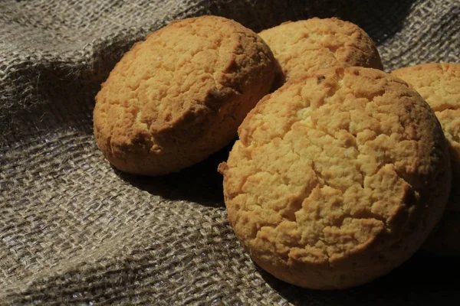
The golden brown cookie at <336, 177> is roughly 6.6 centimetres across.
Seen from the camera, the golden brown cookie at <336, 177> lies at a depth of 22.8 centimetres.
